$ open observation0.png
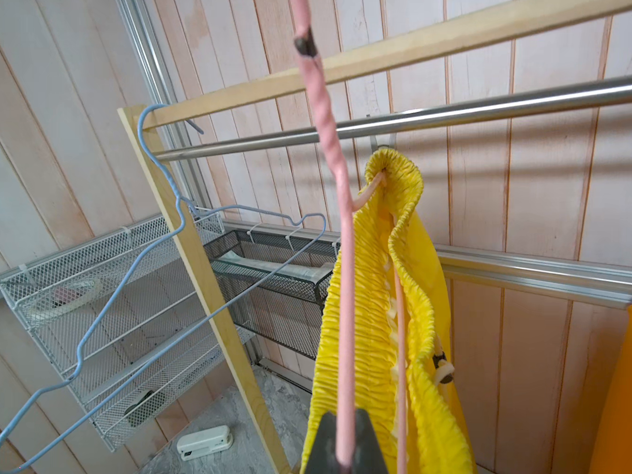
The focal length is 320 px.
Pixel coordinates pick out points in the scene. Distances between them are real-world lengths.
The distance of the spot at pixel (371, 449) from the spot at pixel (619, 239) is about 14.8 inches.
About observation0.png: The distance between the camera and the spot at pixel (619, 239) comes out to 11.5 inches.
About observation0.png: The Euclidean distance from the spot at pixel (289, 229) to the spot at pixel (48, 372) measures 19.3 inches.
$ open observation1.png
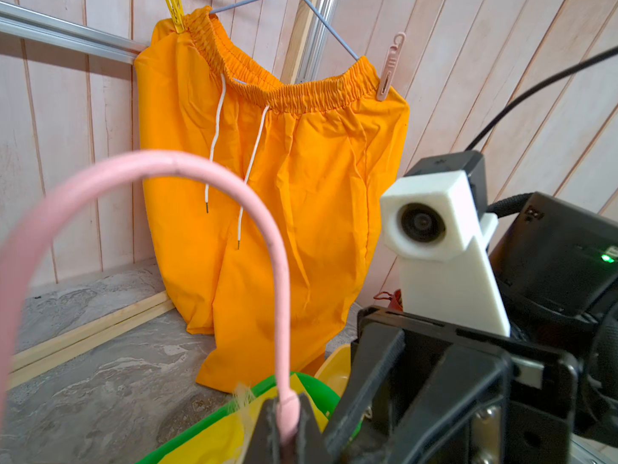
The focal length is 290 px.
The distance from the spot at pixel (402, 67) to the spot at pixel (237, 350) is 25.0 inches.
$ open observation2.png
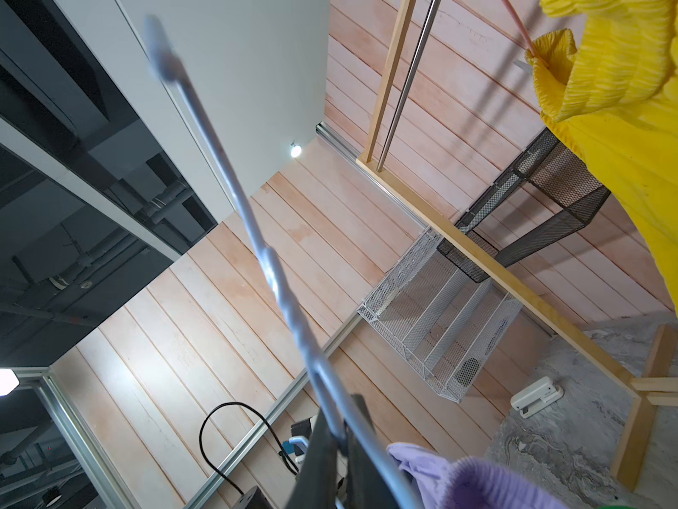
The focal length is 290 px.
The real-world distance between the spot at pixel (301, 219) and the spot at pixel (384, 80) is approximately 22.7 inches.
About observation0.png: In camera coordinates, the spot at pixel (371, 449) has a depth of 2.7 inches.
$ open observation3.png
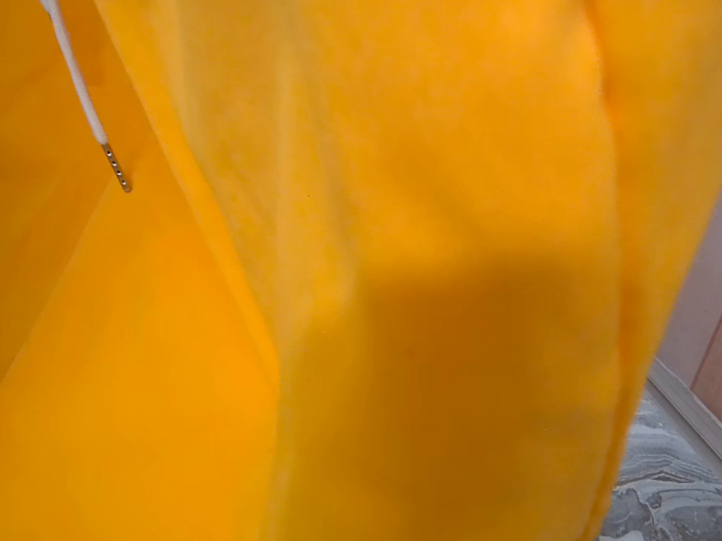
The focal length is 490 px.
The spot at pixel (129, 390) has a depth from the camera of 8.2 inches.
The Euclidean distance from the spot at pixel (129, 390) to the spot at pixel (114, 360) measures 0.6 inches.
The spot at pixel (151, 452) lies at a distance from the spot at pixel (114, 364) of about 1.7 inches.
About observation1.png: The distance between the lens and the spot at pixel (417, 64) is 25.2 inches.
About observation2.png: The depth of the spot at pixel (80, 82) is 69.5 inches.
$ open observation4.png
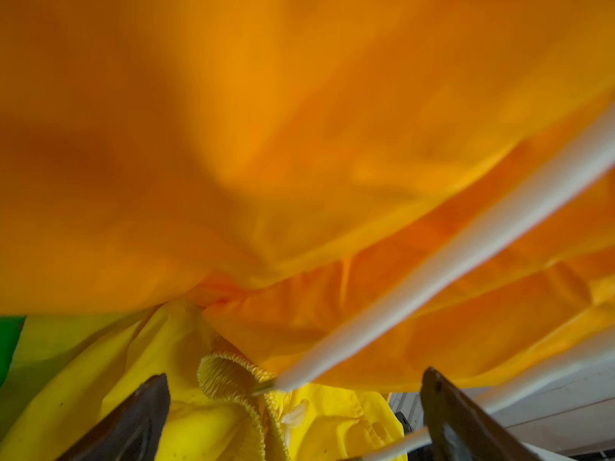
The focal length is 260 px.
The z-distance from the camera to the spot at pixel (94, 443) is 2.4 inches.
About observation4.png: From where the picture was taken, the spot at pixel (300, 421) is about 11.0 inches away.
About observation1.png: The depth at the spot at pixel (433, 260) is 5.2 inches.
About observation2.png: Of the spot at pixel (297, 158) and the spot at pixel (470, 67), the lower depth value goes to the spot at pixel (470, 67).
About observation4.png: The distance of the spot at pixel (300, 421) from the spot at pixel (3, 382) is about 9.9 inches.
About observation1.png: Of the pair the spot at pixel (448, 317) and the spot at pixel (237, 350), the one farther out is the spot at pixel (237, 350).
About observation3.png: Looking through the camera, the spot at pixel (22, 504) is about 7.4 inches away.
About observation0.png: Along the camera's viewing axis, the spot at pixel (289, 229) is 23.9 inches out.
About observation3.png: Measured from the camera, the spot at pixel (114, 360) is 8.5 inches away.
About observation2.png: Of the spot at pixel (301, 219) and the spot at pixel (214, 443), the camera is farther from the spot at pixel (301, 219).
